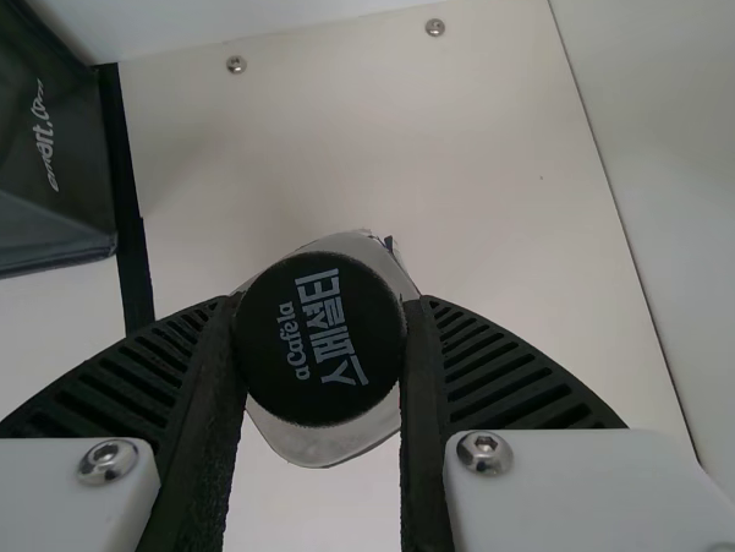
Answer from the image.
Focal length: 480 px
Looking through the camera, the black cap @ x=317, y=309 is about 4.0 inches away.
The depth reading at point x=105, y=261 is 11.8 inches.
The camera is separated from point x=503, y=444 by 2.5 inches.
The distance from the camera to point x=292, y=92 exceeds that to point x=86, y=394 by 9.7 inches.
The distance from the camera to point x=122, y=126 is 12.5 inches.
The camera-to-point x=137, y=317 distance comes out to 11.5 inches.
